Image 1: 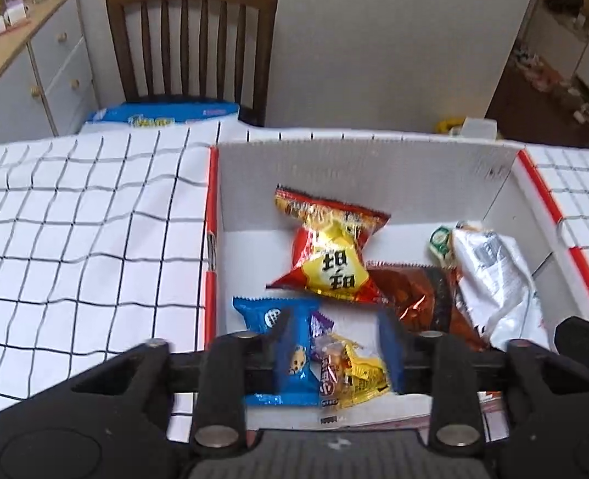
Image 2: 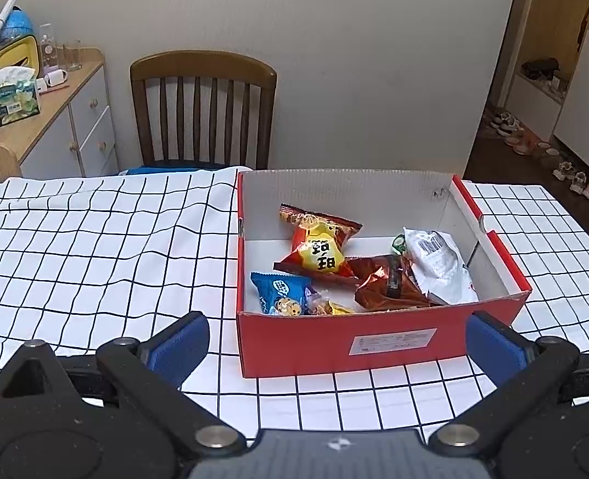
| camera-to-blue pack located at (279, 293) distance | 17 in |
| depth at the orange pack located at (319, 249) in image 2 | 18 in |
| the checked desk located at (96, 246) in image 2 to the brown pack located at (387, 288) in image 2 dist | 15 in |
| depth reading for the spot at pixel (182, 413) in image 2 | 3 in |
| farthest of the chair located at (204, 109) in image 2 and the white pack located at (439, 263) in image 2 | the chair |
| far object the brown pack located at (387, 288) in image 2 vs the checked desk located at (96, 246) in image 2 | the checked desk |
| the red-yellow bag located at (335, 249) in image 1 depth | 12 in |
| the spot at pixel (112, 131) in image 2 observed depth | 47 in |
